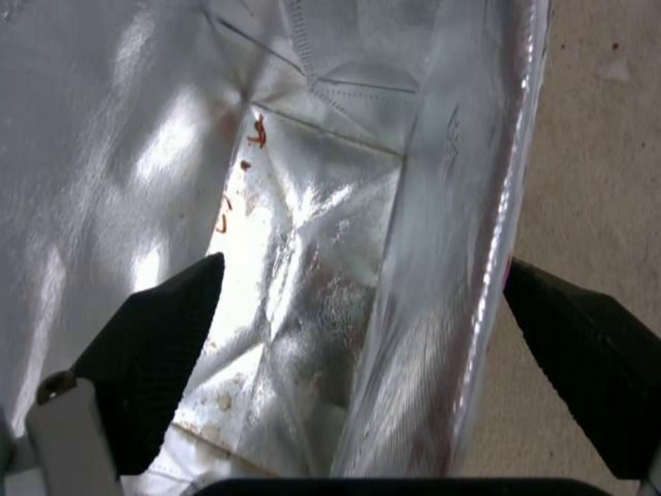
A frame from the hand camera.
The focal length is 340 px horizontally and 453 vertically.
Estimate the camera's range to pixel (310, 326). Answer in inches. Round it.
13 in
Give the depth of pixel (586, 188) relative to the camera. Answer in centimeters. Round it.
31 cm
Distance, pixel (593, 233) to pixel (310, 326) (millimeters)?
269 mm
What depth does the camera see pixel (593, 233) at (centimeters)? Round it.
30 cm
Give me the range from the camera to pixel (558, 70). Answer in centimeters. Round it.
33 cm
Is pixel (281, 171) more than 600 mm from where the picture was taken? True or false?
False
